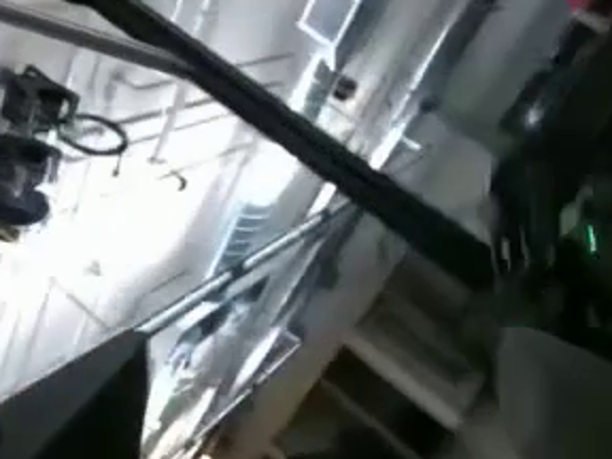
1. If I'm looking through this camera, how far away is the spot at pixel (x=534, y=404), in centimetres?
Somewhere near 9.7 cm.
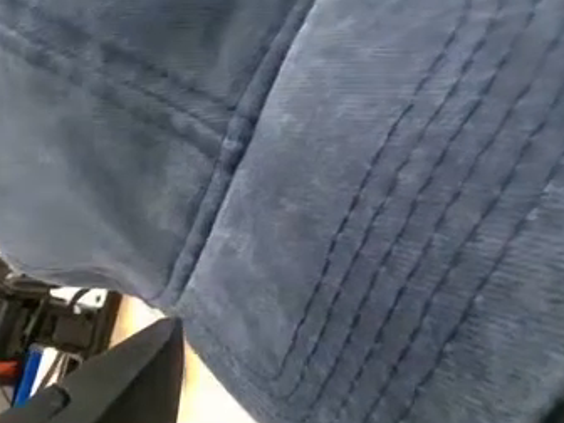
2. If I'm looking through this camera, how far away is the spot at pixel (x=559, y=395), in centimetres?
Somewhere near 7.1 cm.
